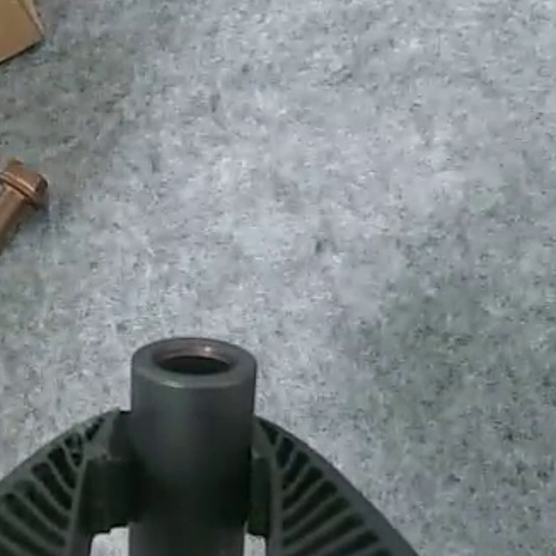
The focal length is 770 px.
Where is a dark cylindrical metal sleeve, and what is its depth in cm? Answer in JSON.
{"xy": [193, 386], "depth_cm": 11.4}
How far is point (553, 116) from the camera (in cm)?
25.0
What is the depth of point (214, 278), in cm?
25.5
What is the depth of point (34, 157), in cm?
29.0
